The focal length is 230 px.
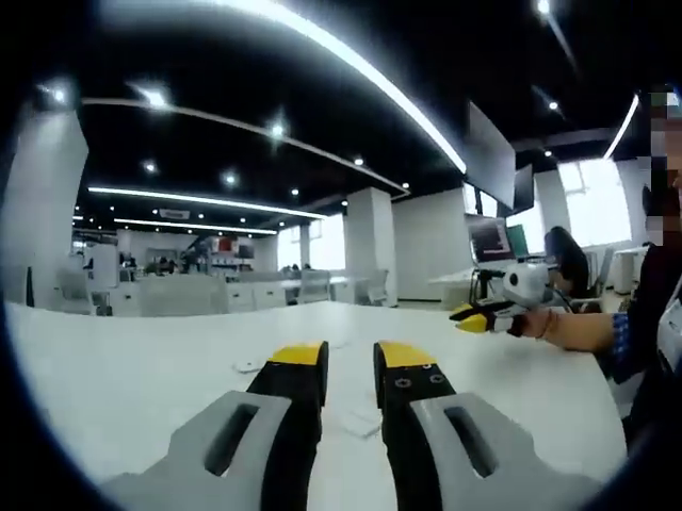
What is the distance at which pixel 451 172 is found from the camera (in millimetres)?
4238

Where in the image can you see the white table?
(129, 373)

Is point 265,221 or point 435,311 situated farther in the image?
point 265,221

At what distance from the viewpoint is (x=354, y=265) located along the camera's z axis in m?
4.574

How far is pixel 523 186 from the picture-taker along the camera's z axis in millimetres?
1334

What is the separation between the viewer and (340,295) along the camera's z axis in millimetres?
2925

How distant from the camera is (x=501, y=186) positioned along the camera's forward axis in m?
0.993

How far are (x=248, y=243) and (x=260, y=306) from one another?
4015 millimetres

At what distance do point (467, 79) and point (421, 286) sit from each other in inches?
159.85

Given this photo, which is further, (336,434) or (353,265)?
(353,265)

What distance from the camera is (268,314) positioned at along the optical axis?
3.219ft

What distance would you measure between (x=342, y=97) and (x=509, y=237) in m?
2.318

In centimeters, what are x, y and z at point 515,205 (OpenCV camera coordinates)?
(131.5, -35.3, 139.8)

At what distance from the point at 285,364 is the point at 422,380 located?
0.199ft

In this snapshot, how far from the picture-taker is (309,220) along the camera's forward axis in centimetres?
626.0

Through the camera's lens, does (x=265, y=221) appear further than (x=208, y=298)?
Yes

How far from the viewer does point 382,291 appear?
3264 millimetres

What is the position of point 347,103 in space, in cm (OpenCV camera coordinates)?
(-0.1, -179.3, 234.0)
